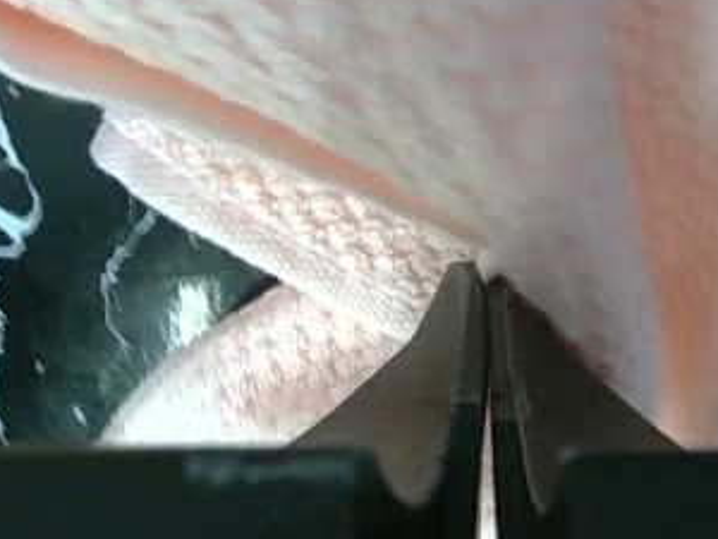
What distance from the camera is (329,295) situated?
0.549 feet

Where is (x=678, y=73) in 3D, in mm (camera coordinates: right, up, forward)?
(45, 27, 125)

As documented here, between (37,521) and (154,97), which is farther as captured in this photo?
(154,97)

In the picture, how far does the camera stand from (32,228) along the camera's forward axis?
0.22m

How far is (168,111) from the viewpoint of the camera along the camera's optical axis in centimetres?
14.0

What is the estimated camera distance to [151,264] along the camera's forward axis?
0.688 ft

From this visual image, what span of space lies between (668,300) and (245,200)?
0.07m

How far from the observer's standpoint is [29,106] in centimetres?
20.4

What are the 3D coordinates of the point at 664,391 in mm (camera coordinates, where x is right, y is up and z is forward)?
(47, -19, 143)

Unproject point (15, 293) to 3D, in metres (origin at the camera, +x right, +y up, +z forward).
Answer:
(-0.079, -0.005, 0.235)

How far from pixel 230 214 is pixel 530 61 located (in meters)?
0.07

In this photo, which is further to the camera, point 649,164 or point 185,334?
point 185,334

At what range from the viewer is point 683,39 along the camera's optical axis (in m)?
0.12

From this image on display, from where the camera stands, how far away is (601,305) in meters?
0.14

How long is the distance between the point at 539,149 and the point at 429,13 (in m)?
0.02

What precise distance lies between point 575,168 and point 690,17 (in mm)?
26

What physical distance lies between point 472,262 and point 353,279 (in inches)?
1.05

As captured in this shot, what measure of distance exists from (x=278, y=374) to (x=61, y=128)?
2.82 inches

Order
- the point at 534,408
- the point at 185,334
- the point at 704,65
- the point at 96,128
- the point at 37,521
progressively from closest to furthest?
1. the point at 37,521
2. the point at 534,408
3. the point at 704,65
4. the point at 96,128
5. the point at 185,334

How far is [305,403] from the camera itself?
0.18 m

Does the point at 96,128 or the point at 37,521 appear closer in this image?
the point at 37,521

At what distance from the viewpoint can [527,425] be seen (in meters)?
0.09

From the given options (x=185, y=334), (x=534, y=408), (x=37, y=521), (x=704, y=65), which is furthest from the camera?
(x=185, y=334)
